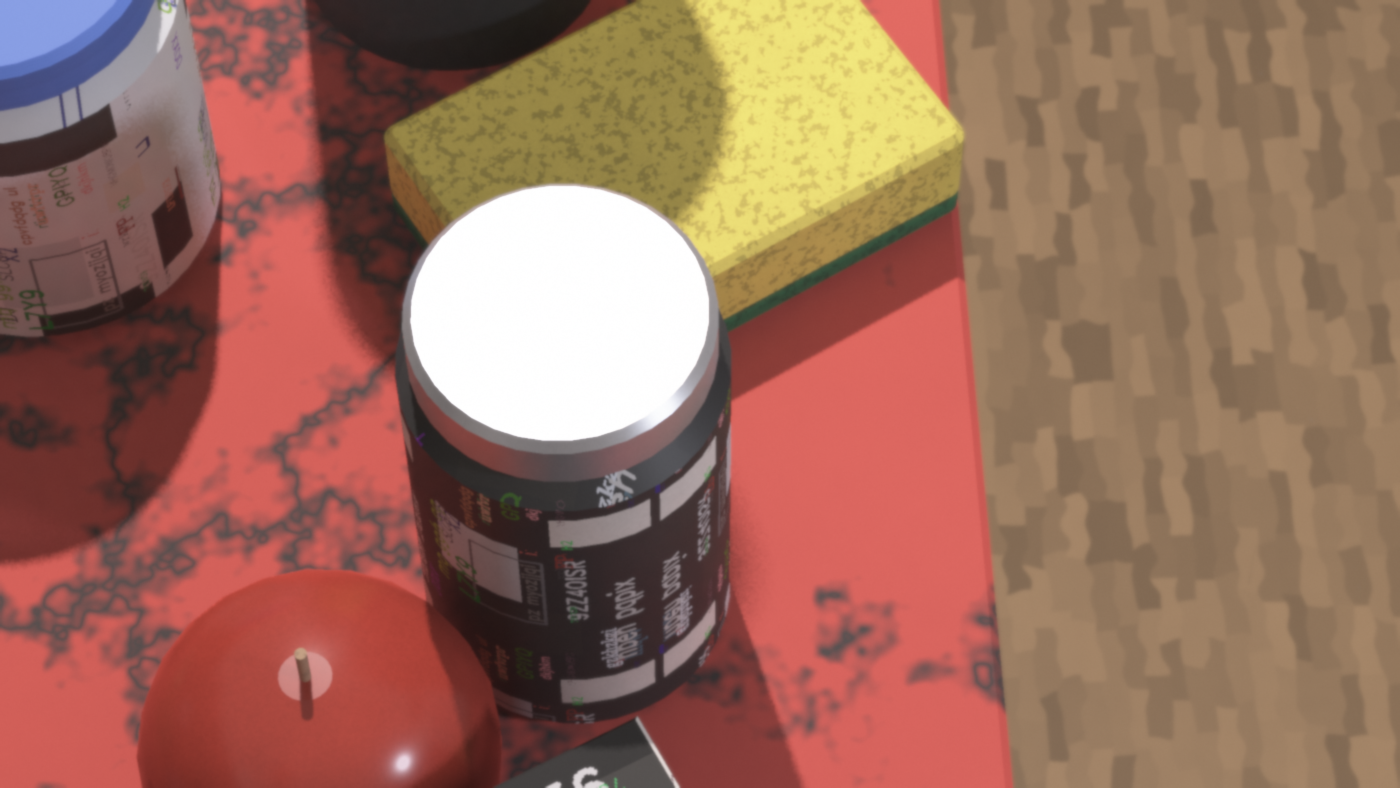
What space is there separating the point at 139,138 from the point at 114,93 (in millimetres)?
20

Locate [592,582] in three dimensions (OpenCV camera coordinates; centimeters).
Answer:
(-2.2, 3.8, 77.0)

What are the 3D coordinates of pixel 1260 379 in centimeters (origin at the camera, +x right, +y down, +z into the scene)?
(27.0, -0.7, 182.6)

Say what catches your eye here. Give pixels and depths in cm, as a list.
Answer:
- jar (570,447): 72.8 cm

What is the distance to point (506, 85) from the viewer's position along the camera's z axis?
2.890 ft

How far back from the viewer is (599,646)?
79.5cm

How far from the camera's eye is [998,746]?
0.83 m

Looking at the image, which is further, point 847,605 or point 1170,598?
point 1170,598

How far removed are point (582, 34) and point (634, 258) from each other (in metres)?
0.15

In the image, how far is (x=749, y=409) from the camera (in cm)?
87.3

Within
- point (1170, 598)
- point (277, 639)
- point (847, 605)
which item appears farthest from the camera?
point (1170, 598)

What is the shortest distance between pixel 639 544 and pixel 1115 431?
1071mm

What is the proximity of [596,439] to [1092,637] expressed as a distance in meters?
1.05

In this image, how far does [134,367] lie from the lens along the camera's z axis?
2.883 ft

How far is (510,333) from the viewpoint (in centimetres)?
74.0

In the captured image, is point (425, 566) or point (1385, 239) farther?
point (1385, 239)

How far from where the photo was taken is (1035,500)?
179.3cm

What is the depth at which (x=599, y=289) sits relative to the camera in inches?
29.32
